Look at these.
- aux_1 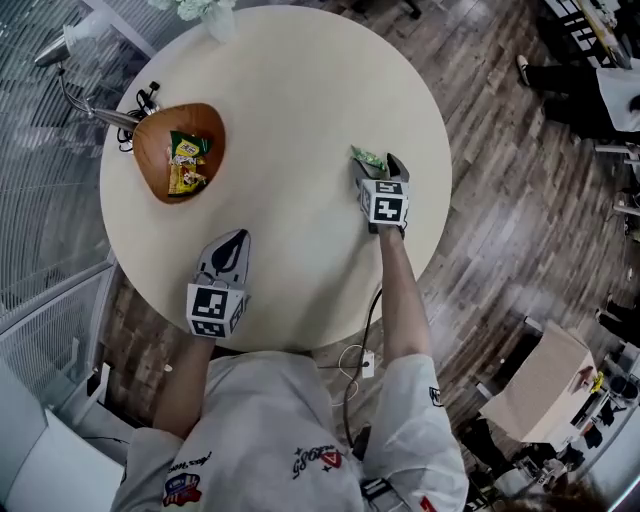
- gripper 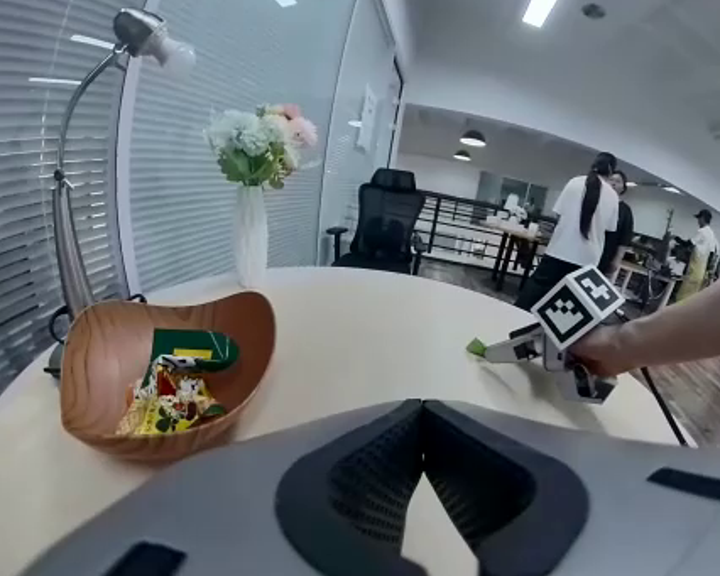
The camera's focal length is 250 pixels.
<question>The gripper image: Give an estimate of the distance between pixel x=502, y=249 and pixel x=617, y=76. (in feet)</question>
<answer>9.5ft.</answer>
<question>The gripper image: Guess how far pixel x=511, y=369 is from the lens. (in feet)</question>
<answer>1.1ft.</answer>
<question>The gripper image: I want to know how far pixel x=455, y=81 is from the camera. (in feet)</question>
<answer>8.2ft.</answer>
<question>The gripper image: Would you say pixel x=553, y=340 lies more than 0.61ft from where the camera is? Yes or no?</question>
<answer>Yes.</answer>
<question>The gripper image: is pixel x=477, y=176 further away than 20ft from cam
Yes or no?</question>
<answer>No.</answer>
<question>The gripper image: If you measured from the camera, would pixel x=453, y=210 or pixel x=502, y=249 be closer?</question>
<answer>Pixel x=502, y=249.</answer>
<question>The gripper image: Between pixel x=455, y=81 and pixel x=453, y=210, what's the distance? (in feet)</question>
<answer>5.6ft.</answer>
